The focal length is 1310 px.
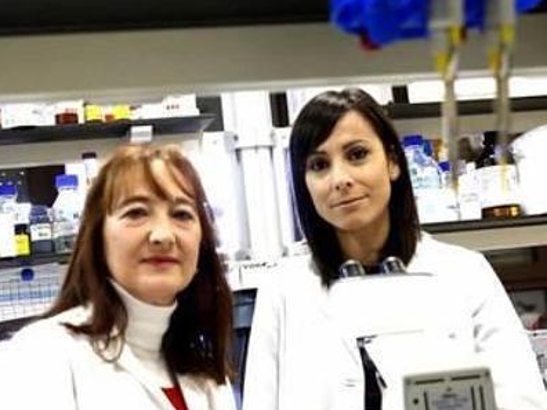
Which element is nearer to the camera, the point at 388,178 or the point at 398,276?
the point at 398,276

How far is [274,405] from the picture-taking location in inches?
103

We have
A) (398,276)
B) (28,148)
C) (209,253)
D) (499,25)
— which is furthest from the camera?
(28,148)

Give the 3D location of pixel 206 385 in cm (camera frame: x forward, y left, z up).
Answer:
(239, 12, -33)

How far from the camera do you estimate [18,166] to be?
419 cm

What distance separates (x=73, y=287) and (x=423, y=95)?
2218 millimetres

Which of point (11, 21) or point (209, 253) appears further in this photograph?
point (209, 253)

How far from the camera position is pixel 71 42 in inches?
47.9

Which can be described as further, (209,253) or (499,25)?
(209,253)

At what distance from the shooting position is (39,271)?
4.09 m

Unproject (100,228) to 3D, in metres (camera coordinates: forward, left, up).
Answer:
(2.41, 0.32, -0.04)

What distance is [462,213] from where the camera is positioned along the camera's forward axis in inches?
163

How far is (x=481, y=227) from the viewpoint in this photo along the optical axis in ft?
13.6

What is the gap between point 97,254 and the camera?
242cm

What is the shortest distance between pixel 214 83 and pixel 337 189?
4.85ft

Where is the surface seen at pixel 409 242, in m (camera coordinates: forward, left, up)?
(2.79, -0.29, -0.08)

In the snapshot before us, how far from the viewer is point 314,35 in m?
1.28

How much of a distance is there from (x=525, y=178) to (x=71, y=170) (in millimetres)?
1457

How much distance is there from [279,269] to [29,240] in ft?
4.76

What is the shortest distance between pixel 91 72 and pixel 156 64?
6 centimetres

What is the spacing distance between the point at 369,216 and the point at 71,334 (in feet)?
2.34

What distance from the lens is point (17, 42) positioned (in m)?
1.20

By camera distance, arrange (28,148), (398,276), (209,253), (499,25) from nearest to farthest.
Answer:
1. (499,25)
2. (398,276)
3. (209,253)
4. (28,148)
